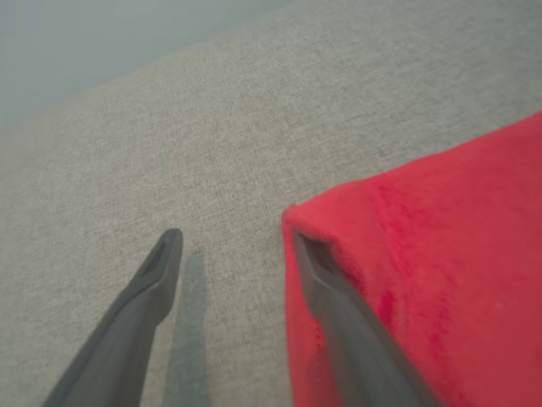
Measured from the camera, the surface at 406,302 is 3.5 in away.
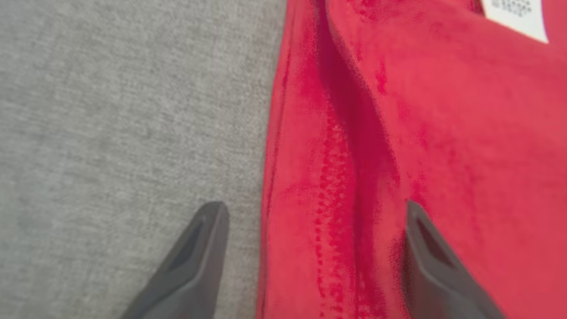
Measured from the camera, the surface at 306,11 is 4.7 in away.
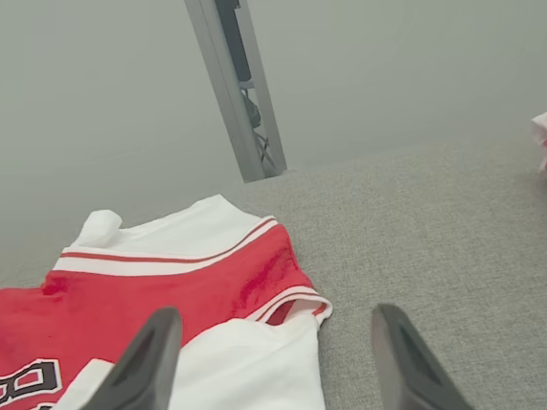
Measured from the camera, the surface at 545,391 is 6.9 in away.
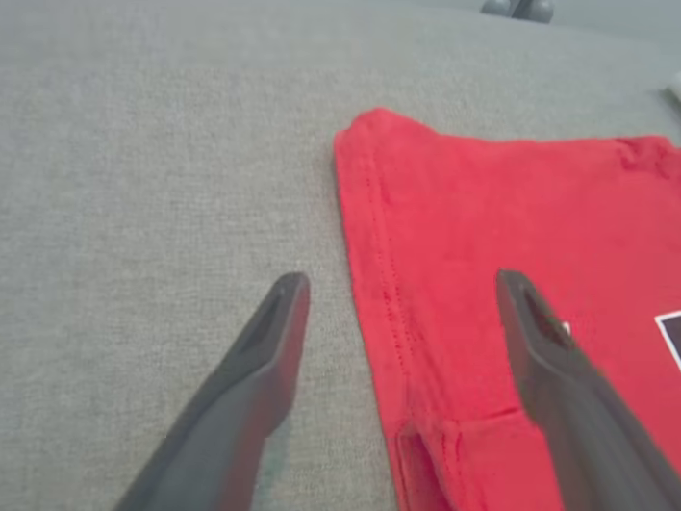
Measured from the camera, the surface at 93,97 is 9.1 in away.
